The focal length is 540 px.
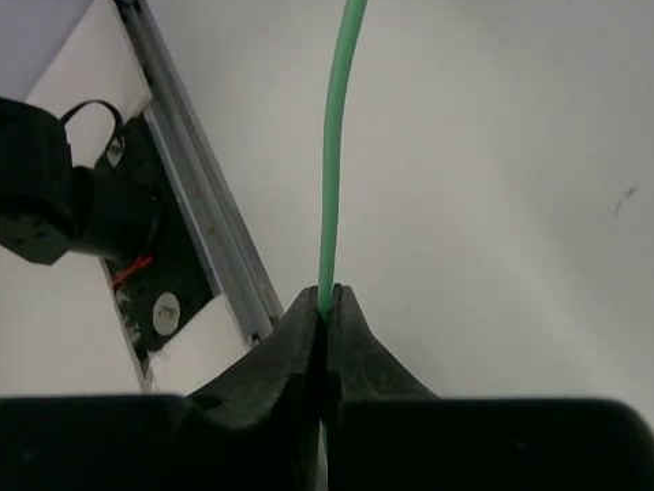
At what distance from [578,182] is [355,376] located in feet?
0.637

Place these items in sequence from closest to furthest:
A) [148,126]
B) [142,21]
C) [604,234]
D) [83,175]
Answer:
[604,234]
[83,175]
[148,126]
[142,21]

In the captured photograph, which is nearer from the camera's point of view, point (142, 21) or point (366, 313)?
point (366, 313)

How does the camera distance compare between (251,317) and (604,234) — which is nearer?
(604,234)

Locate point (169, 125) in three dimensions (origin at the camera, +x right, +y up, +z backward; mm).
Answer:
(-130, 100, -449)

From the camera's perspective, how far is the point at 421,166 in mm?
291

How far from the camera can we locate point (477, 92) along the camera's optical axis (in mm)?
277

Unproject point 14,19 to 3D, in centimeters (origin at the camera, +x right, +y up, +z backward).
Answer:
(-32.0, 23.1, -55.4)

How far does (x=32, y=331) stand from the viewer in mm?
534

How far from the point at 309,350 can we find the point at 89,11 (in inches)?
23.31

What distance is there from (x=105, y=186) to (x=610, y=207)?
31.8 cm

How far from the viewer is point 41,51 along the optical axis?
590mm

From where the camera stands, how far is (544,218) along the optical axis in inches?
9.64

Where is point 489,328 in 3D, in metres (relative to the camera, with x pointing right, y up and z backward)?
(0.077, -0.039, -0.253)

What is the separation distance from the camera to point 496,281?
0.835 feet

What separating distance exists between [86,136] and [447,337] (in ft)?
1.361

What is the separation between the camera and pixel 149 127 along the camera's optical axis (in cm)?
45.8

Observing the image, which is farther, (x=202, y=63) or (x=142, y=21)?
(x=142, y=21)

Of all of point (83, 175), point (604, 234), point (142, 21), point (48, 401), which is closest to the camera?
point (48, 401)

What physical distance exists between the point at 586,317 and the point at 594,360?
0.058ft

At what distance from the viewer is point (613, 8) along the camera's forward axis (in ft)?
0.783

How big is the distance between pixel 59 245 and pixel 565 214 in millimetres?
308

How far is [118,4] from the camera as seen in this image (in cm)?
55.8
